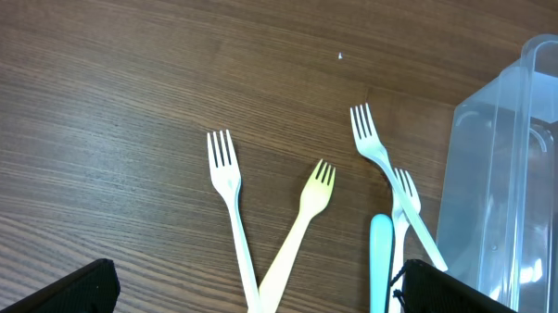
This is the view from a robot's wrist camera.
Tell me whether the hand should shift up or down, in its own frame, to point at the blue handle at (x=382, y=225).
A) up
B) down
B
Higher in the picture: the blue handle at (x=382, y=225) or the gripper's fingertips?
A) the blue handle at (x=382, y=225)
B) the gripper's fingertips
A
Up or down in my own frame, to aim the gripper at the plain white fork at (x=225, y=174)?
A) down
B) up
A
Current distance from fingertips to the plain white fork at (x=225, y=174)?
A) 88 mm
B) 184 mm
B
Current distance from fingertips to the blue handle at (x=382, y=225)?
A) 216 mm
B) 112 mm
A
